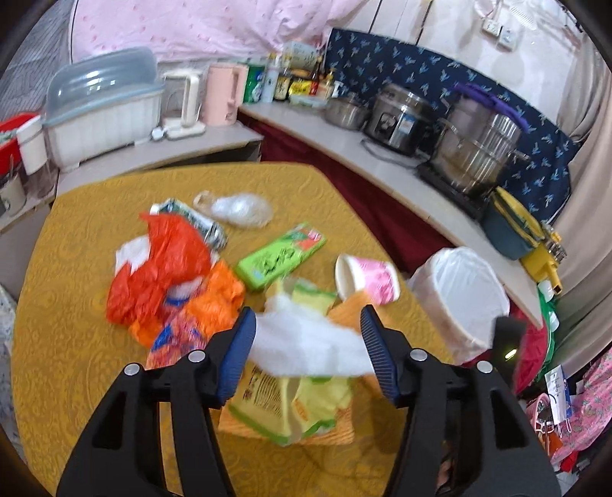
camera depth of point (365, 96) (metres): 1.045
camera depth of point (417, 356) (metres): 0.072
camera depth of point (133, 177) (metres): 0.391
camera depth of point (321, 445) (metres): 0.185
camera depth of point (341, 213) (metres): 0.481
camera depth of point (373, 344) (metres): 0.096
